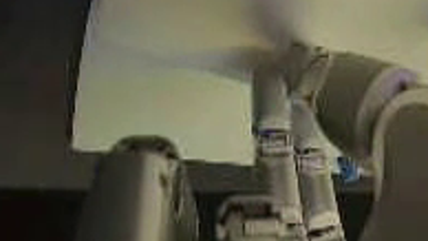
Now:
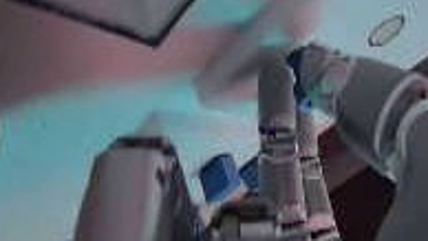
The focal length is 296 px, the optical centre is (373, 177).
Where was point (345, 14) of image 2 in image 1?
out of view
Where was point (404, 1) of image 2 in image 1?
out of view
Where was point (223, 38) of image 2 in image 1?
out of view
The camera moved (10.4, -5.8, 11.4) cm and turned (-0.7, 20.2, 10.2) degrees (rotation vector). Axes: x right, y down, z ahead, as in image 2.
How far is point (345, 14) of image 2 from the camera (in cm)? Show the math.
In image 1: out of view, so can't triangulate
Depth by eye ≈ 11.9 cm
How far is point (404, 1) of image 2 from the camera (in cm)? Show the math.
In image 1: out of view, so can't triangulate
Depth by eye ≈ 13.9 cm
